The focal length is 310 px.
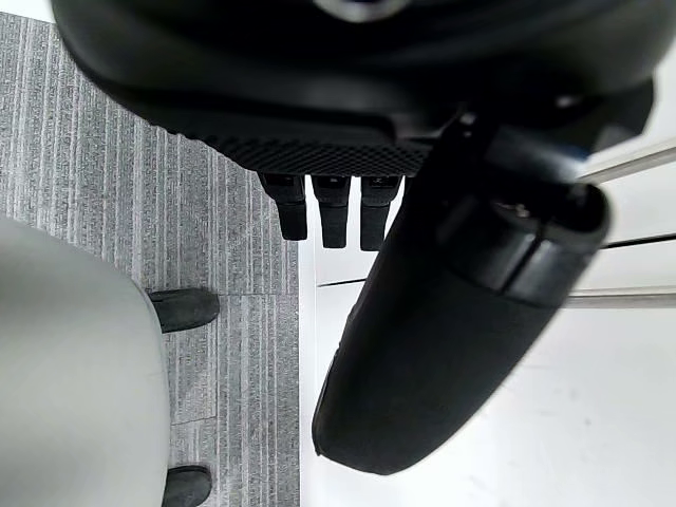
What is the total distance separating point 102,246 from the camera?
1.632 feet

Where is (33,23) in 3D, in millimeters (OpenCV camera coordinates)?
(-504, -383, 471)

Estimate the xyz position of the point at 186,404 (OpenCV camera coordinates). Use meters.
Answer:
(-0.281, 0.227, 0.528)

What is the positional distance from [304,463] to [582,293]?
593mm

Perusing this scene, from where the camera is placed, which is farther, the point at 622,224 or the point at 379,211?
the point at 622,224

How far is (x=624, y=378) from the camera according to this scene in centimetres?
16.5

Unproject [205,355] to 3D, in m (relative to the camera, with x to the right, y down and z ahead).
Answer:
(-0.258, 0.151, 0.549)

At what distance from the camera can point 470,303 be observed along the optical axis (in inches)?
1.77

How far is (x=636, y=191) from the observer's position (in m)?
0.16

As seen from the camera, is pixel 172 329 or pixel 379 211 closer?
pixel 379 211

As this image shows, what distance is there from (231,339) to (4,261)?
0.46m

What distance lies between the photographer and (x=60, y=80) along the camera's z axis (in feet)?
1.59

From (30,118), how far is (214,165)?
0.26 metres

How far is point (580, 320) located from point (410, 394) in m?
0.18

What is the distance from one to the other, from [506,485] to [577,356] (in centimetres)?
11.3

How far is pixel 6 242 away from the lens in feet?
0.48

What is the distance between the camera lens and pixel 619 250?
0.17m

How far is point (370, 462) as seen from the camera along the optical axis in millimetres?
70

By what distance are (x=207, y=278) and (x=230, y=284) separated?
0.132 feet

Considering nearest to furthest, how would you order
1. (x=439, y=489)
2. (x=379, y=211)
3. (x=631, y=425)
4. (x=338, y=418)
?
1. (x=338, y=418)
2. (x=379, y=211)
3. (x=631, y=425)
4. (x=439, y=489)

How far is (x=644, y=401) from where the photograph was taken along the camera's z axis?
0.16 metres

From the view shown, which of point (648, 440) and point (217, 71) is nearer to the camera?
point (217, 71)

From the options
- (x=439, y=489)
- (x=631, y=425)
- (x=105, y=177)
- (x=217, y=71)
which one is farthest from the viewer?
(x=105, y=177)
